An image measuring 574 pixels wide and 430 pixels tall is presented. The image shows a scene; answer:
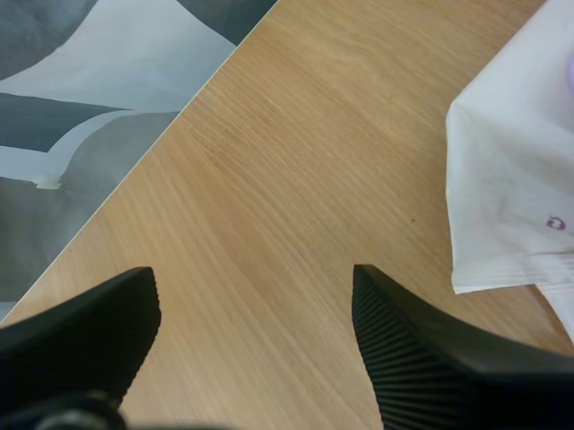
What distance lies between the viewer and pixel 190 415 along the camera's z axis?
0.206 meters

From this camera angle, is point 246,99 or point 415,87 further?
point 246,99

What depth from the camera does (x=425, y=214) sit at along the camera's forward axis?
0.557ft

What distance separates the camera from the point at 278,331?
192mm

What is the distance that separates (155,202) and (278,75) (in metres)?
0.127

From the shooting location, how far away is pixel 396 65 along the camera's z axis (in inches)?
7.57

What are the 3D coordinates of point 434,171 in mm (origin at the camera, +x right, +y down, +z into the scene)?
(70, -21, 172)

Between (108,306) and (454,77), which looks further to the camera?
(454,77)

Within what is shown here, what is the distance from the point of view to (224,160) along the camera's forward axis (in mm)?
234

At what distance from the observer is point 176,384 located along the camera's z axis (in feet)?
0.705

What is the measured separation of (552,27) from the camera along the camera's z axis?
0.343 ft

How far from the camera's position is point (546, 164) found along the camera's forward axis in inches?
4.19

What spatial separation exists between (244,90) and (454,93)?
13.4 centimetres

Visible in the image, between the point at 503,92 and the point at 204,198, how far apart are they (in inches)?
7.09

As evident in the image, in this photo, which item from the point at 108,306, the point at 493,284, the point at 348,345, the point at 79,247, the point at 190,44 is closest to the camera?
the point at 108,306

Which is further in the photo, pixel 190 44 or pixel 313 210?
pixel 190 44

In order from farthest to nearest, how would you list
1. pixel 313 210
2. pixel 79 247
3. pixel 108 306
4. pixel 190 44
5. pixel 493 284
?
pixel 79 247 → pixel 190 44 → pixel 313 210 → pixel 493 284 → pixel 108 306

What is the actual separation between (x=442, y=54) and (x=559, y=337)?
0.470 feet

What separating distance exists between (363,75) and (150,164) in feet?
0.557

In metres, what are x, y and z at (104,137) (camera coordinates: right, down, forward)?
(-0.155, -0.063, 0.284)

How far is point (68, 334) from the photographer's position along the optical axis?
0.237 ft

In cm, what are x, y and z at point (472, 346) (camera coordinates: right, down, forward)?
(3.2, 2.4, 6.2)

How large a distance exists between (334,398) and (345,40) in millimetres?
201
